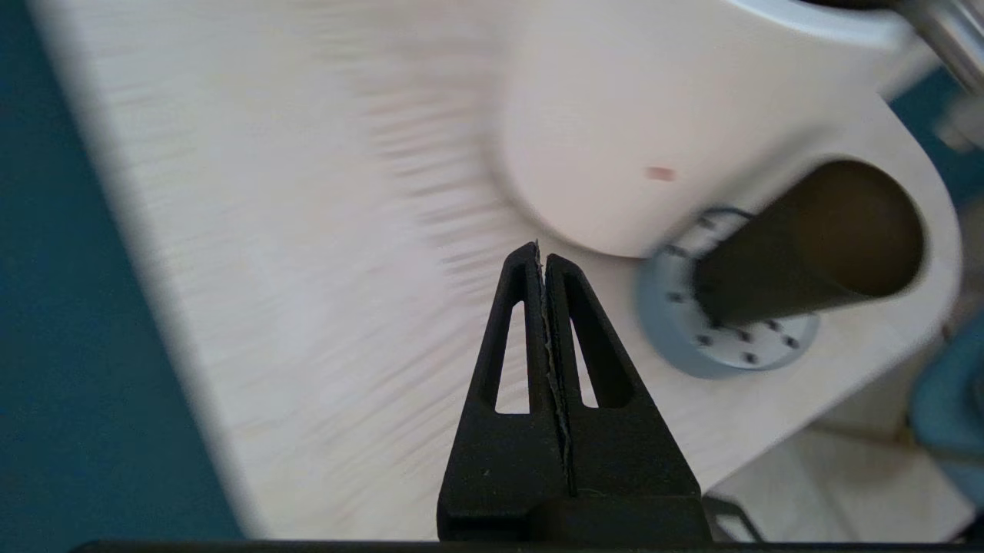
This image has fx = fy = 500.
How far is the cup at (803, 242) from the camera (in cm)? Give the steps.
Physical size ≈ 6.9 cm
Edges: (791, 187), (819, 310)
Apparent size = √((819 - 791)² + (310 - 187)²) = 126 px
Depth = focal length · physical size / apparent size = 500 · 6.9 / 126 = 27.4 cm
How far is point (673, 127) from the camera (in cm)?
25.5
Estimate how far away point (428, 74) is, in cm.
44.2
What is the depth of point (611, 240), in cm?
37.0
